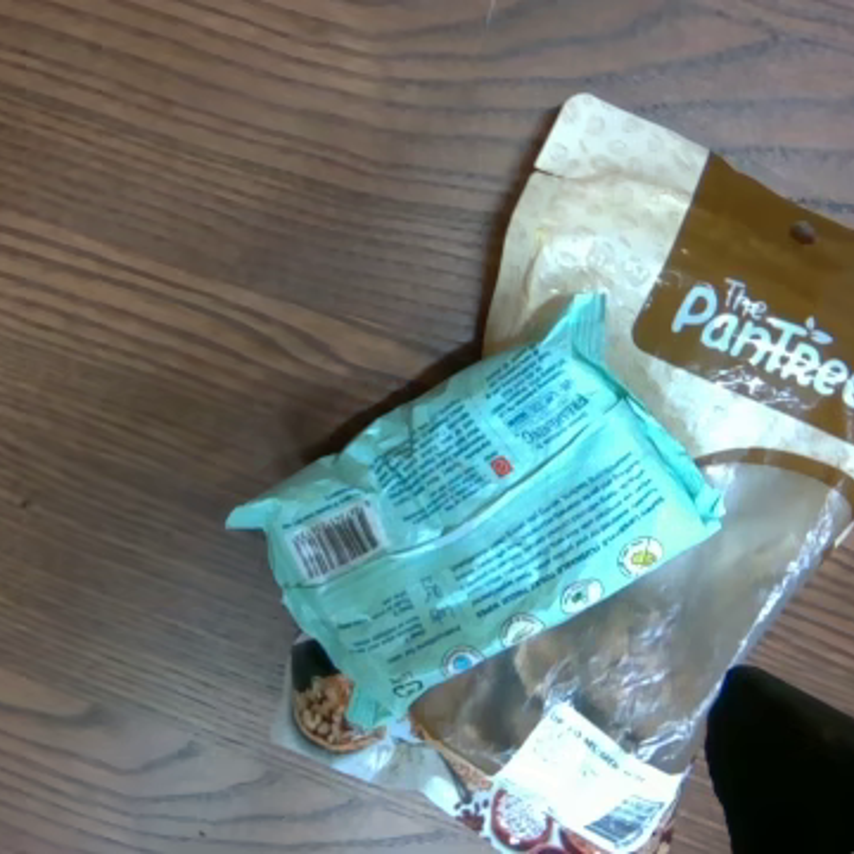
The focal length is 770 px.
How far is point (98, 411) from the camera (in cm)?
26.9
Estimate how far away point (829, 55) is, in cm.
22.9
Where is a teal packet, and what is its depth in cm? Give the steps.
Position in the image: (515, 494)
Edge pixels: (302, 626), (647, 413)
Span in pixels = sqrt((647 - 302)^2 + (626 - 413)^2) = 405 px
Physical span ≈ 11.4 cm
Depth = focal length * physical span / span in pixels = 770 * 11.4 / 405 = 21.7 cm
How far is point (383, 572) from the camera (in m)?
0.225
